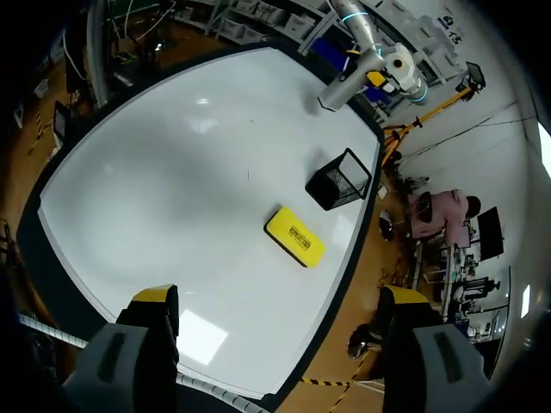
The surface at (315,117) sits 45 cm from the camera.
The distance between the lens and the surface at (149,141) is 24 cm.
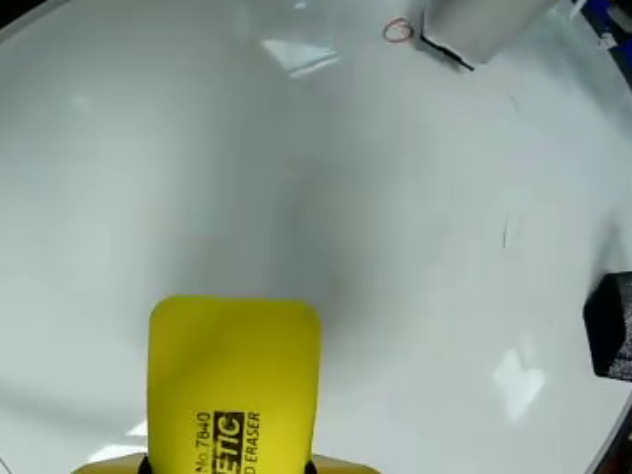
The surface at (155,217) sits 17 cm from the camera.
The distance between the lens and the surface at (139,229) is 17 cm.
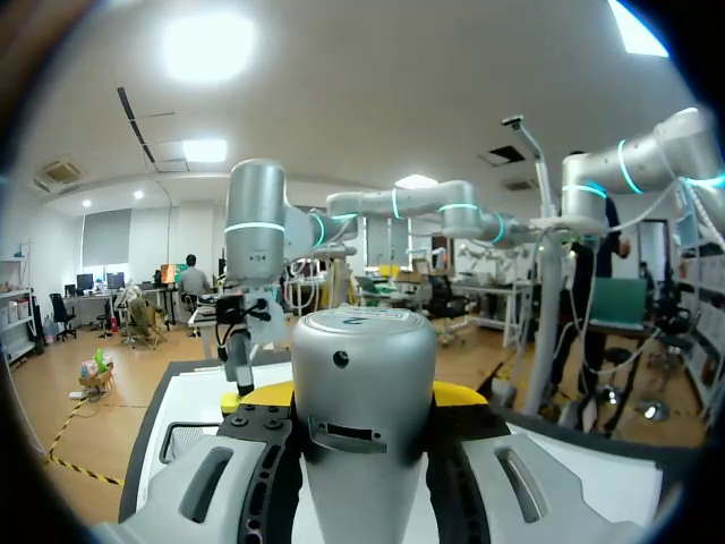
The surface at (428,274) sits 383 cm from the camera.
The distance between the lens and the surface at (263,368) is 60 cm.
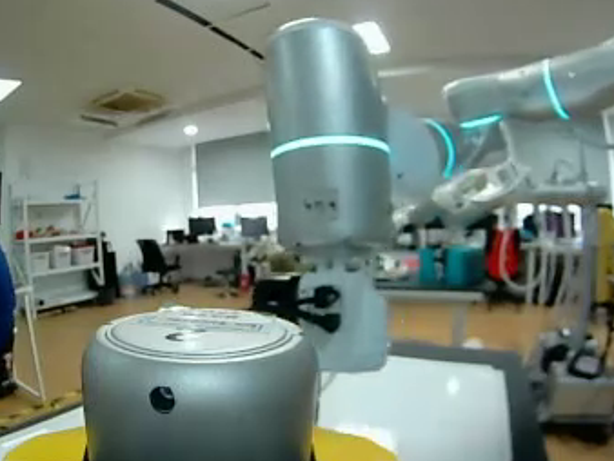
The surface at (149,26) sits 254 cm from the camera.
The distance between the lens and the surface at (253,236) is 552 cm.
